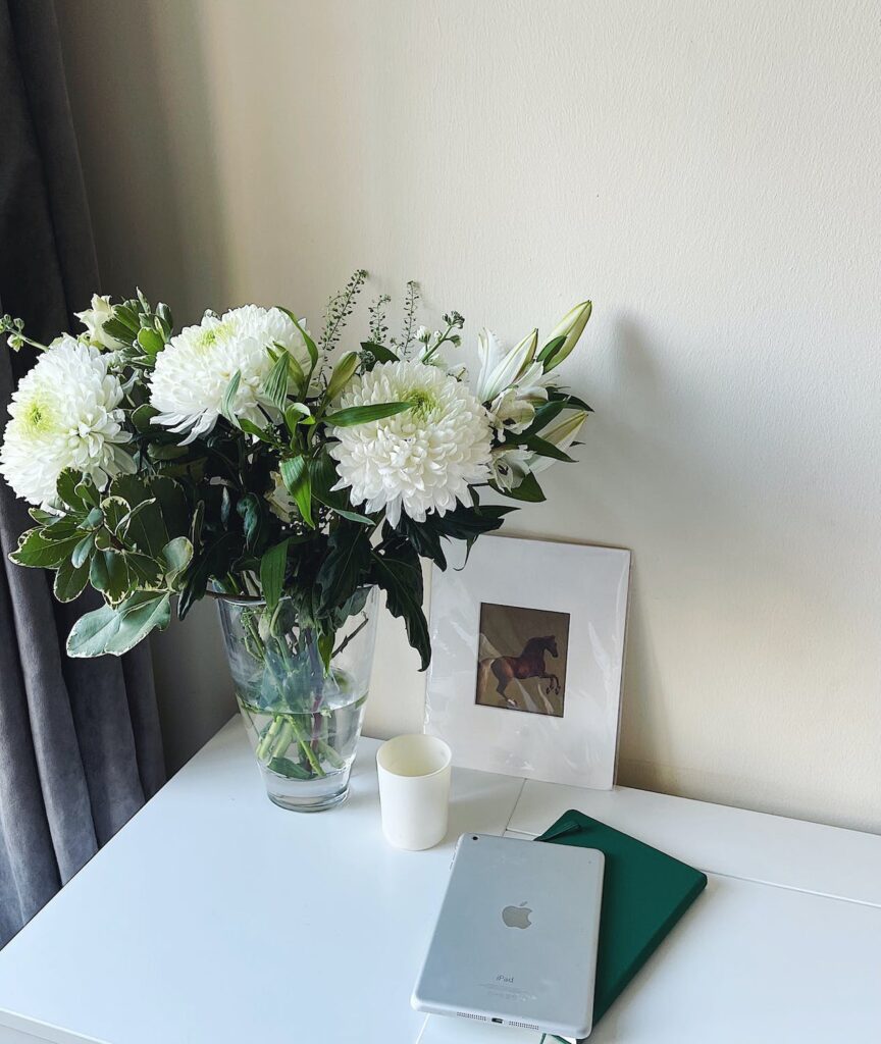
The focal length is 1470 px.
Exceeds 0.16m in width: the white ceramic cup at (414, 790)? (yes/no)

no

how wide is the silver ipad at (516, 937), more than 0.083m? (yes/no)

yes

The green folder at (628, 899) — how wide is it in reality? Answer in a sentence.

For the green folder at (628, 899), the width is 0.13m.

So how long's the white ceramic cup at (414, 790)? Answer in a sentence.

The longest side of the white ceramic cup at (414, 790) is approximately 0.11m.

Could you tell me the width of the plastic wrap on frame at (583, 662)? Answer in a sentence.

The plastic wrap on frame at (583, 662) measures 0.19m across.

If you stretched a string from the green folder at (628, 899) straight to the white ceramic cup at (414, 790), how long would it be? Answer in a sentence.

The real-world distance between the green folder at (628, 899) and the white ceramic cup at (414, 790) is approximately 0.21m.

